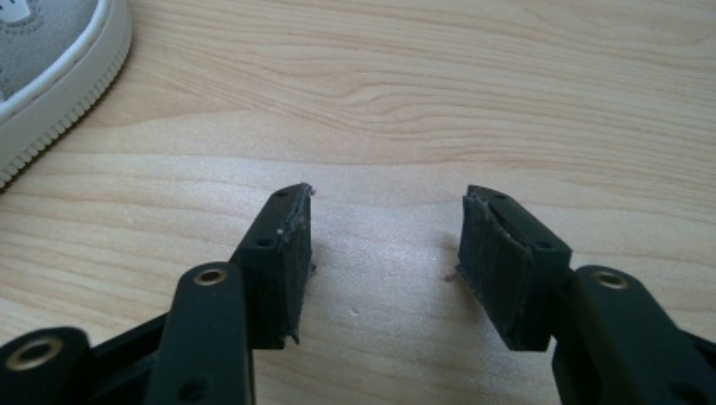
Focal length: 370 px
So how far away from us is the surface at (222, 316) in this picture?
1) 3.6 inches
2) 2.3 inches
2) 2.3 inches
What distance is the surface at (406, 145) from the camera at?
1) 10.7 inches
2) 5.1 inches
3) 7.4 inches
2) 5.1 inches
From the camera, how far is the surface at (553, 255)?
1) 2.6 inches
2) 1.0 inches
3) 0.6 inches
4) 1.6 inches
1) 2.6 inches
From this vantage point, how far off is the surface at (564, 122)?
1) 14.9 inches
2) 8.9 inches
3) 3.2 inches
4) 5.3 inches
4) 5.3 inches
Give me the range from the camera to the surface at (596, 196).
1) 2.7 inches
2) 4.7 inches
2) 4.7 inches
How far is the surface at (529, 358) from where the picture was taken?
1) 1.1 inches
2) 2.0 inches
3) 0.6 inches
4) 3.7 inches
4) 3.7 inches
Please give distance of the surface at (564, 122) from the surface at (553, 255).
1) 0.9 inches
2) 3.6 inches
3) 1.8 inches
2) 3.6 inches
